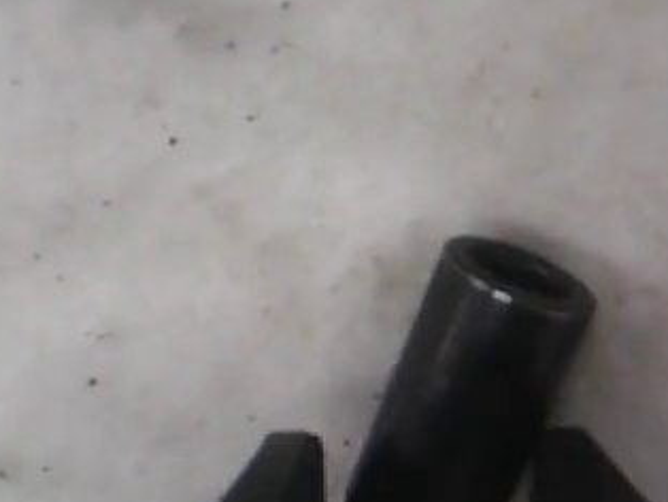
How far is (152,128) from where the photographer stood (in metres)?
0.12

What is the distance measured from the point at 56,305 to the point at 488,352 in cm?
5.7

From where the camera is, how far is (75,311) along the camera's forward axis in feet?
0.44

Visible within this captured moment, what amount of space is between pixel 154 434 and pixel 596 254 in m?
0.06

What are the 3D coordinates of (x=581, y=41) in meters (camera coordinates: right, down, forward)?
(0.027, -0.023, 0.109)

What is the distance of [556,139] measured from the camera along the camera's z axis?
0.11 m

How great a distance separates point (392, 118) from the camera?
0.12 metres

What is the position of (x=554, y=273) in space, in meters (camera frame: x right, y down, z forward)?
(0.024, 0.002, 0.111)

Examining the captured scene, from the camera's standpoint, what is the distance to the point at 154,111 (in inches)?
4.87

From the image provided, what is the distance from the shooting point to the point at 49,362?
0.448 ft

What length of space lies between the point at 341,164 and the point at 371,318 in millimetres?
19

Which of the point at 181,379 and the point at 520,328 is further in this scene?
the point at 181,379

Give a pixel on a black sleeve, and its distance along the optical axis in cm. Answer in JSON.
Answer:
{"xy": [471, 400], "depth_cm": 10.8}

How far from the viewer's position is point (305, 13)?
0.12m

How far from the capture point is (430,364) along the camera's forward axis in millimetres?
111

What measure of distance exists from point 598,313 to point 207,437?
5.1cm
